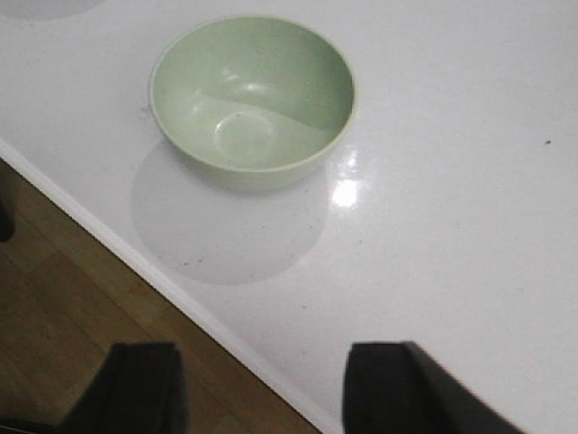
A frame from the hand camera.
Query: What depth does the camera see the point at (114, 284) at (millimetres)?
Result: Around 1161 mm.
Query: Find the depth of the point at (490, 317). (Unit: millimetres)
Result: 379 mm from the camera.
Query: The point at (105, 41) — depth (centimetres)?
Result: It's about 47.3 cm away.
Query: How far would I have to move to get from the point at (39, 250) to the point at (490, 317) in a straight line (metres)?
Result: Somewhere around 1.027 m.
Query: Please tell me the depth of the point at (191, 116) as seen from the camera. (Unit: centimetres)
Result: Its depth is about 42.0 cm.
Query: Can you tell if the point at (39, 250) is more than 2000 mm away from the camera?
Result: No
